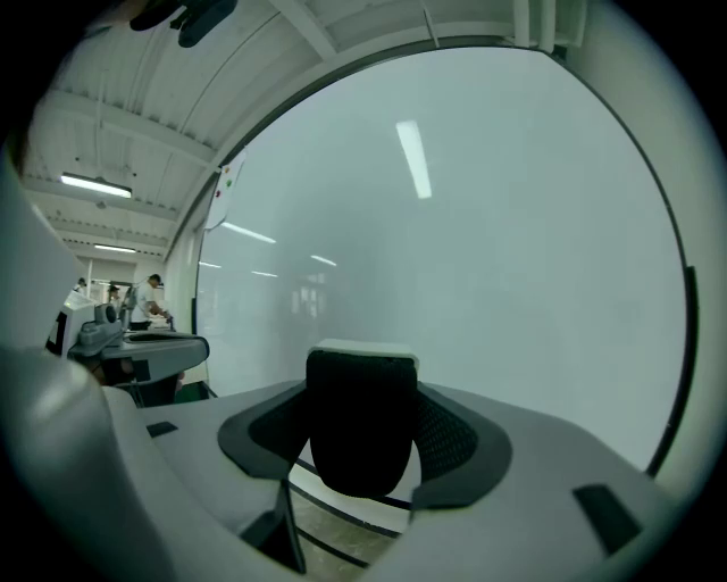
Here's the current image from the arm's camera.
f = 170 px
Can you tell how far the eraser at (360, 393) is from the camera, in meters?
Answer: 0.087m
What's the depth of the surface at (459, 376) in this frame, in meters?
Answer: 0.147m
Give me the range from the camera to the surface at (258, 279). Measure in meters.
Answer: 0.292m
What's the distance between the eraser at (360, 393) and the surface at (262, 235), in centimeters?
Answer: 33.1cm
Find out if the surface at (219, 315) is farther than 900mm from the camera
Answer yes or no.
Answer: no
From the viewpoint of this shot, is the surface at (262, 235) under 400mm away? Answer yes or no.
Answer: yes
